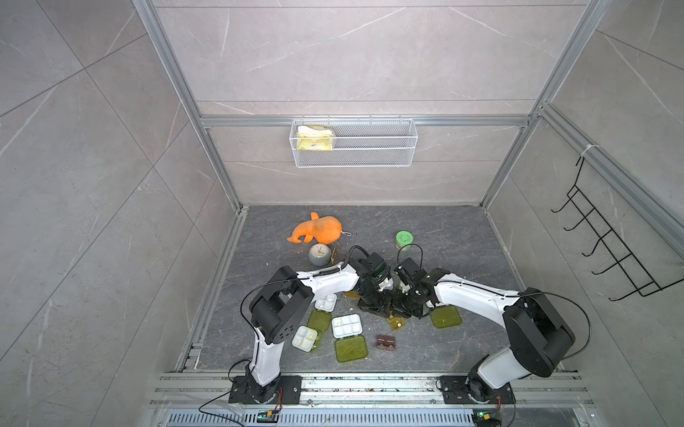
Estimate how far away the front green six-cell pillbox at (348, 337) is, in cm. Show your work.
Edges: (335, 340), (362, 334)
Physical size: about 9.0 cm
Size in the image = sqrt((362 - 335)^2 + (340 - 334)^2) = 28 px
Focal length: about 260 px
Depth = focal length * physical size / size in the image = 260 * 9.0 / 28 = 83.6 cm
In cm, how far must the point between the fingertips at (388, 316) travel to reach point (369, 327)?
7.8
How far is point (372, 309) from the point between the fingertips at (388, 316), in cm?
8.8
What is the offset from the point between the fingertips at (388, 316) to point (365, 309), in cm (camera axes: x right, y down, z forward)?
-7.7, -3.4, -4.1
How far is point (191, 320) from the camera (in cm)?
93.4
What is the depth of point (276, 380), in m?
0.660
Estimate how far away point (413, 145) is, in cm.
89.1
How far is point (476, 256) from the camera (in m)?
1.052
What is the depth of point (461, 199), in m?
1.263
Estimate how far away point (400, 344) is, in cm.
83.6
